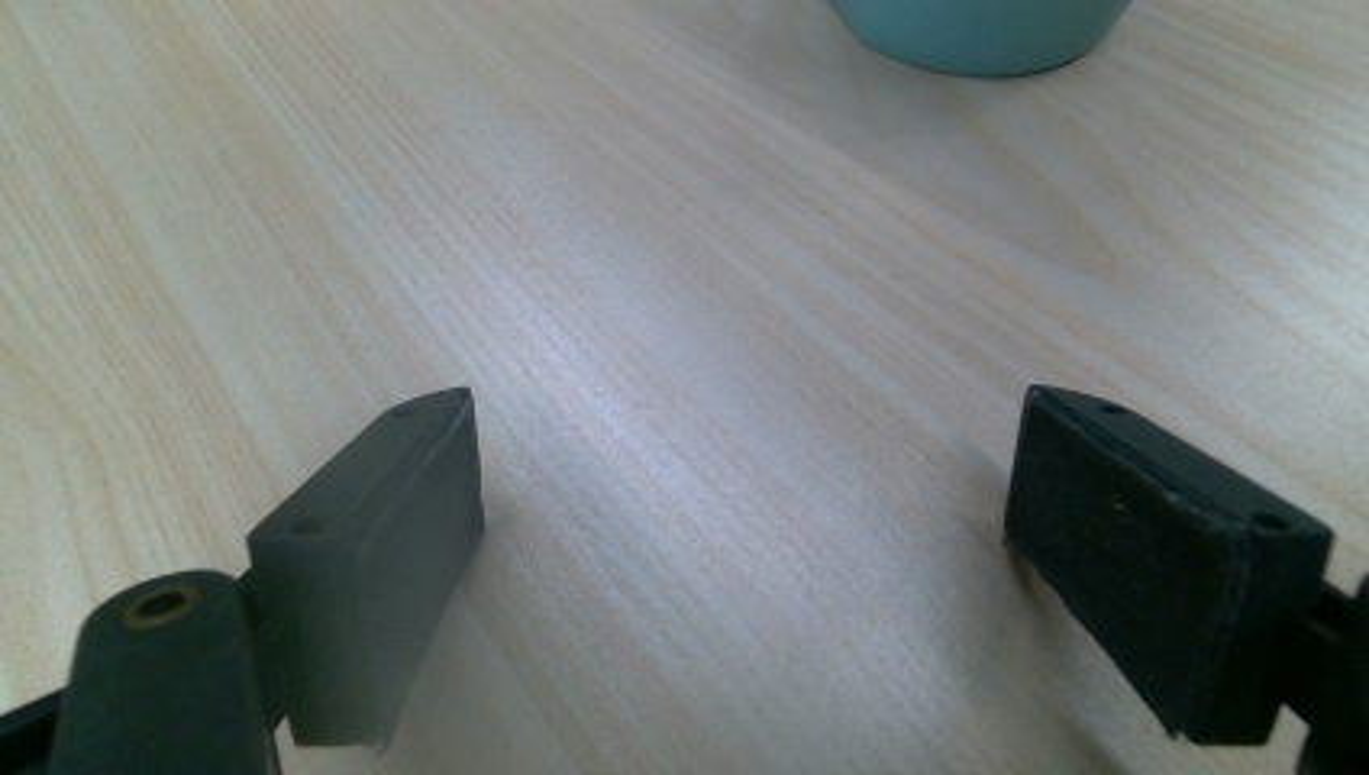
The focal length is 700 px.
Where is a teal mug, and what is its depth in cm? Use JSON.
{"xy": [989, 40], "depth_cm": 14.1}
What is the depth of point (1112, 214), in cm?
13.1
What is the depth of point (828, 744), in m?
0.09
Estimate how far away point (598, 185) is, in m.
0.14
